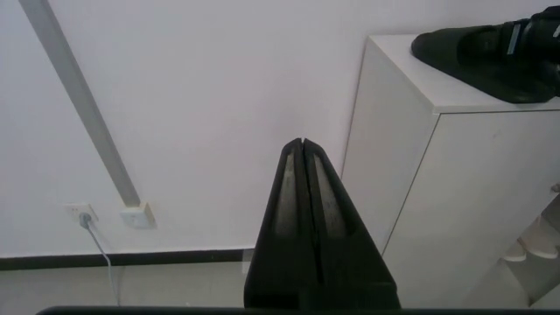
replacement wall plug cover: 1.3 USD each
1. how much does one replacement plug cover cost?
1.3 USD
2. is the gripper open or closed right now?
looks closed
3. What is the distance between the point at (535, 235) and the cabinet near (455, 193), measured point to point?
40.0 centimetres
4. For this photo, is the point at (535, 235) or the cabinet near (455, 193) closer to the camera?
the cabinet near (455, 193)
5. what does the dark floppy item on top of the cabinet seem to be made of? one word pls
fabric
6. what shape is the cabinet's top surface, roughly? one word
rectangular
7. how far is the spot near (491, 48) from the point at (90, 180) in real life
72.7 centimetres
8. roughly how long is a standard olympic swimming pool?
50 metres
